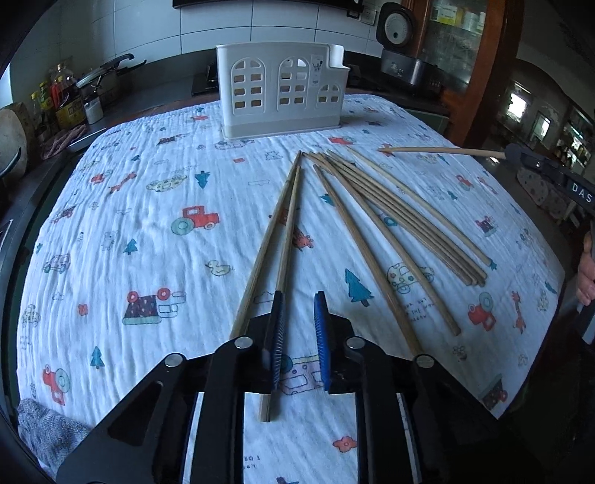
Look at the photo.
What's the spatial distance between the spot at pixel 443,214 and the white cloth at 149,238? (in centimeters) 31.3 cm.
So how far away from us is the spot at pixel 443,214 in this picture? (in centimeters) 23.2 cm.
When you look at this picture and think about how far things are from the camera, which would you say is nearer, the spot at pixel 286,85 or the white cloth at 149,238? The white cloth at 149,238.
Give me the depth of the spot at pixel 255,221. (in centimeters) 20.0 cm.
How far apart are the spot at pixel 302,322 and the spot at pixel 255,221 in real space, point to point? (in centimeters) 9.8 cm.
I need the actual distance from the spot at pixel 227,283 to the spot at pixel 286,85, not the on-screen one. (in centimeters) 26.5 cm.
